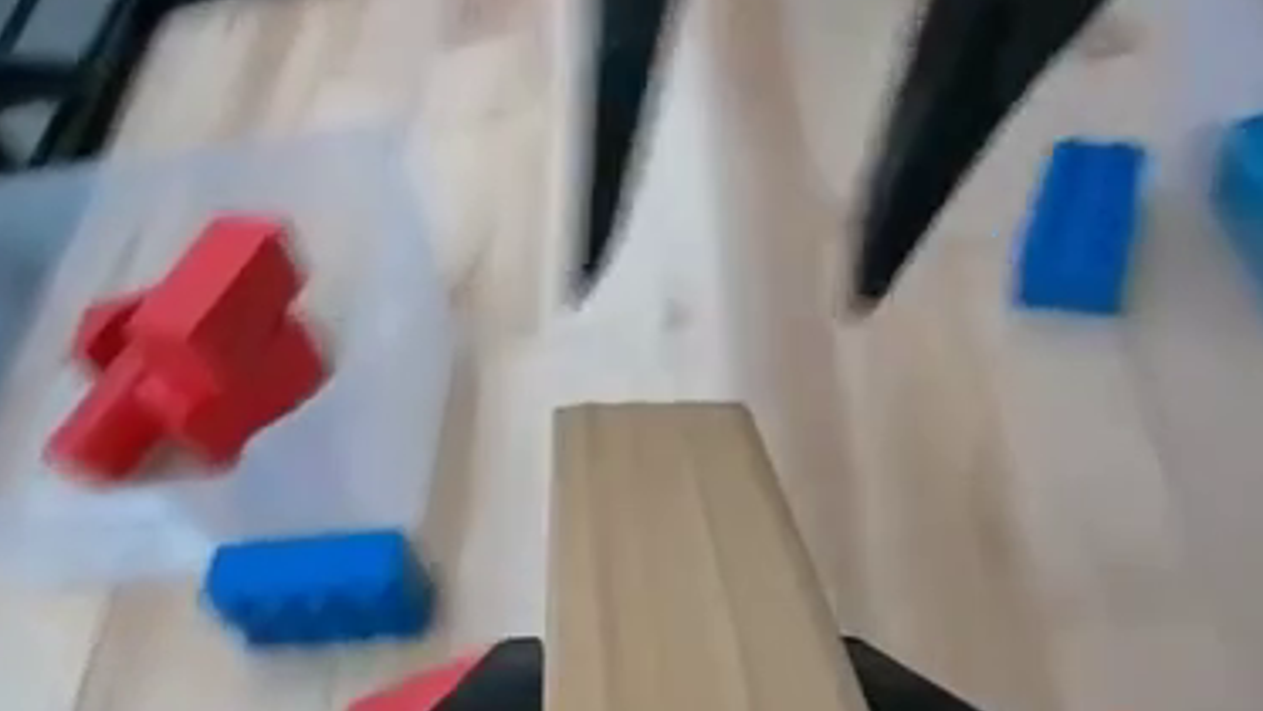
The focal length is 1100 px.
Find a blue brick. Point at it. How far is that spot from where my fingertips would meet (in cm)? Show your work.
Where the fingertips would meet: pixel (677, 697), depth ≈ 11.0 cm
Blue brick: pixel (330, 590), depth ≈ 33.1 cm
Forward = object depth − fingertip depth = 33.1 − 11.0 = 22.1 cm
Right of the fingertips ≈ -8.4 cm
Down from the fingertips ≈ 0.7 cm
Distance = √(forward² + right² + down²) = √(22.1² + (-8.4)² + 0.7²) = 23.7 cm
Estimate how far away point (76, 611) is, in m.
0.391
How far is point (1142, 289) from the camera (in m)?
0.363
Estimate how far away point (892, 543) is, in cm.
33.0
